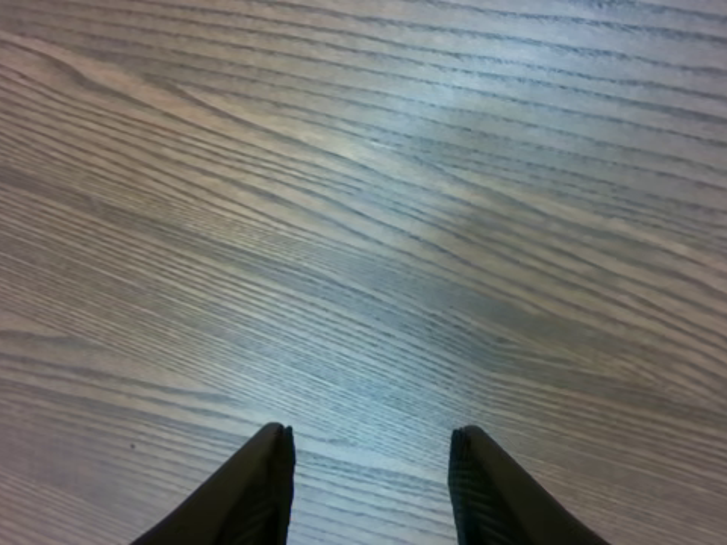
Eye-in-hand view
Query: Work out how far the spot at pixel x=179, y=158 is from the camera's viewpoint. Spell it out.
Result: two hundred sixty millimetres
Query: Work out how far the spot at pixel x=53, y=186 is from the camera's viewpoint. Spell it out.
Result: two hundred eighty millimetres
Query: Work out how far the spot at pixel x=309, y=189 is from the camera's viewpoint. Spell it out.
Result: two hundred fifty-one millimetres
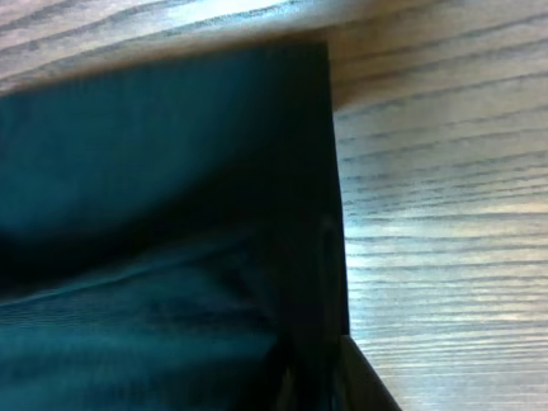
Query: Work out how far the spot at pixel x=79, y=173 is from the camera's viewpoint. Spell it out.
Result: one hundred eighty-four millimetres
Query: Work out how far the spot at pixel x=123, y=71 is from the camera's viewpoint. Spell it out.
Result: one hundred fifty-five millimetres
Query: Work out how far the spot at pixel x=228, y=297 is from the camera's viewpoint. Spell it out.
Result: two hundred eleven millimetres
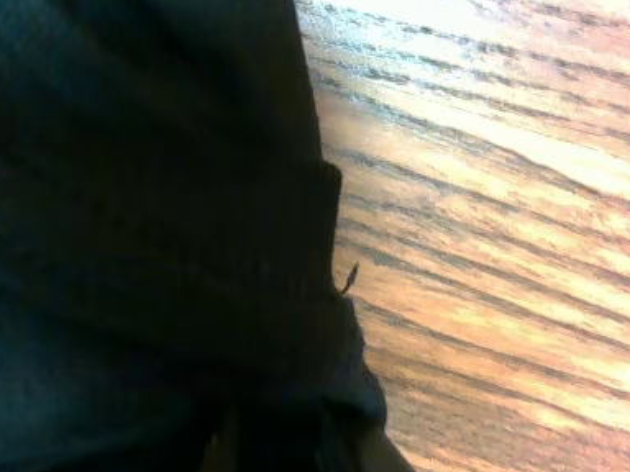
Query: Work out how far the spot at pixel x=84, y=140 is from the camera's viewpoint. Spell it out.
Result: eighty-eight millimetres
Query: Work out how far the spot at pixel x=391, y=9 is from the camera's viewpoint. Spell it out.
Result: ninety-two millimetres
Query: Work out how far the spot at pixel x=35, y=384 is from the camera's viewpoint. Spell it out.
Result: ninety-three millimetres
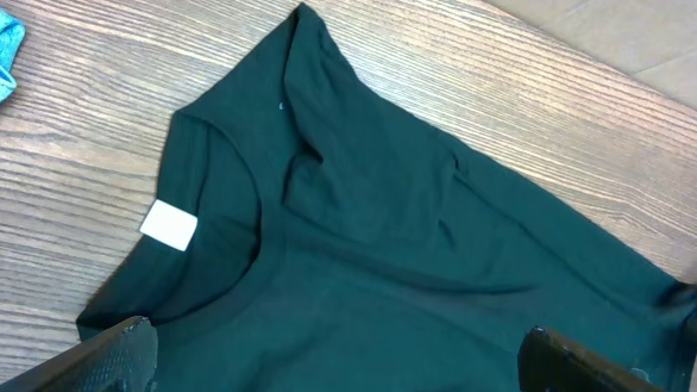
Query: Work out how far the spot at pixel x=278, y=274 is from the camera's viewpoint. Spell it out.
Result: three hundred eighteen millimetres
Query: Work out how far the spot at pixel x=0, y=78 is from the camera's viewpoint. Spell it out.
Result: two hundred twenty-nine millimetres
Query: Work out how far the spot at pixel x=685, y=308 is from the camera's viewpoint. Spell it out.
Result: four hundred eighty-four millimetres
